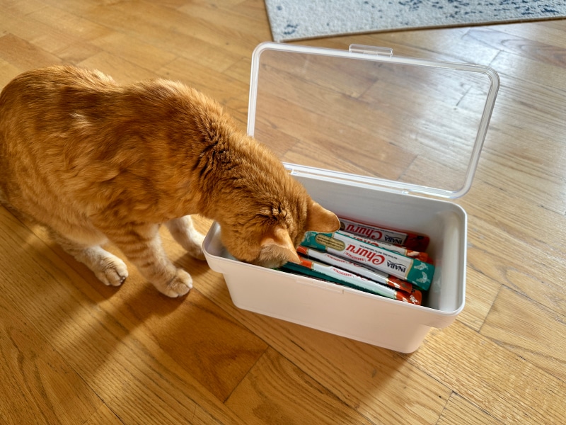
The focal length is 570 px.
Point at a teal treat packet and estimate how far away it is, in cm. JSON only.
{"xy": [372, 257], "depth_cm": 54.8}
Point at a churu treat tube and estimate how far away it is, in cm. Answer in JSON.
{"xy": [351, 280], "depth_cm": 51.8}
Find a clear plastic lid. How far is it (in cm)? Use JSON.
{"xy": [371, 117], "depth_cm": 72.6}
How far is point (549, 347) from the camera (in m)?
0.537
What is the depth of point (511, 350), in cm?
53.6
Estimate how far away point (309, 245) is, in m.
0.562
